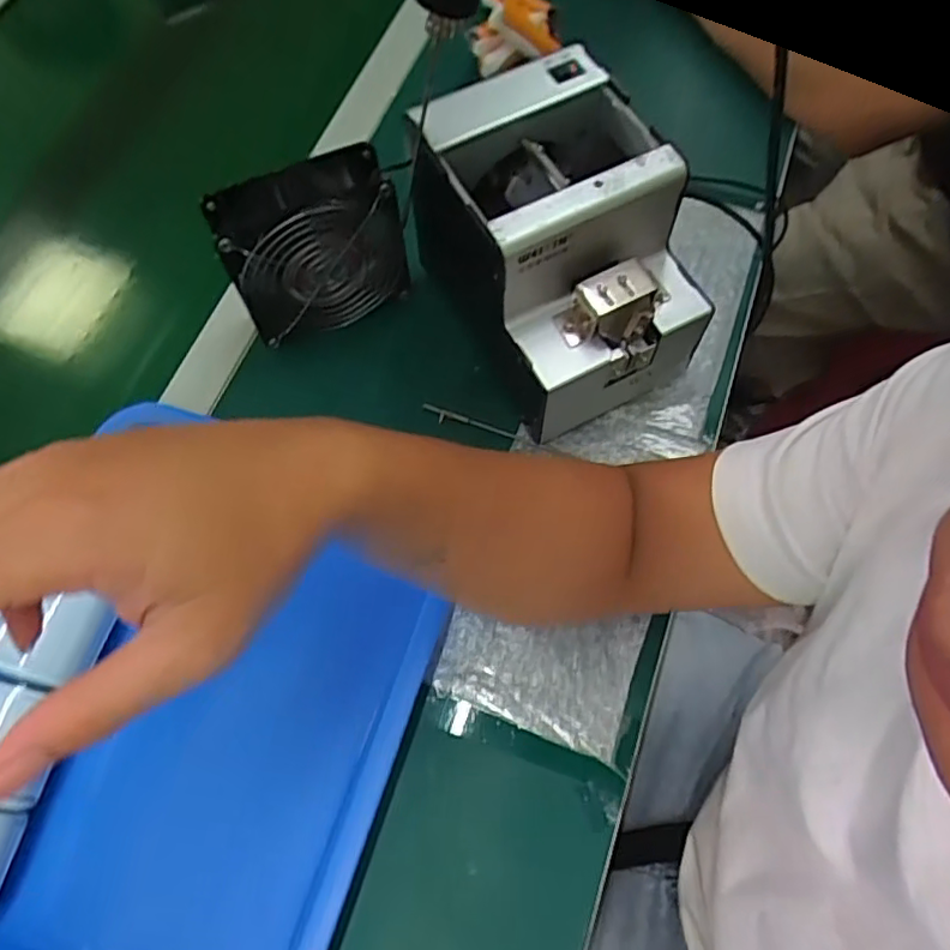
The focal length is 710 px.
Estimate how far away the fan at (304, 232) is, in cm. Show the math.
Edge pixels: (225, 271), (400, 212)
Real size ≈ 13.0 cm
Apparent size = √((400 - 225)² + (271 - 212)²) = 185 px
Depth = focal length · real size / apparent size = 710 · 13.0 / 185 = 49.9 cm
